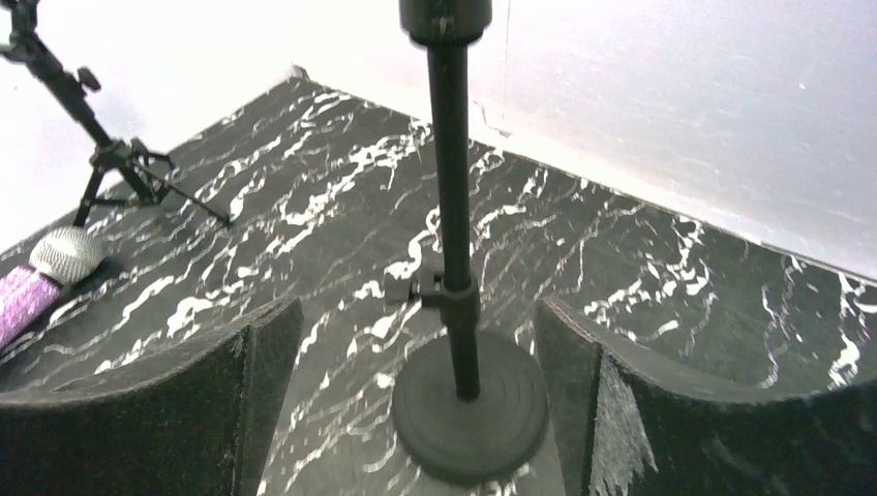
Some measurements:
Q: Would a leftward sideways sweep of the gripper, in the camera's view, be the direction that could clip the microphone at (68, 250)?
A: yes
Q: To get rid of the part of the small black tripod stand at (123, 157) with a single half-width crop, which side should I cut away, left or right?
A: left
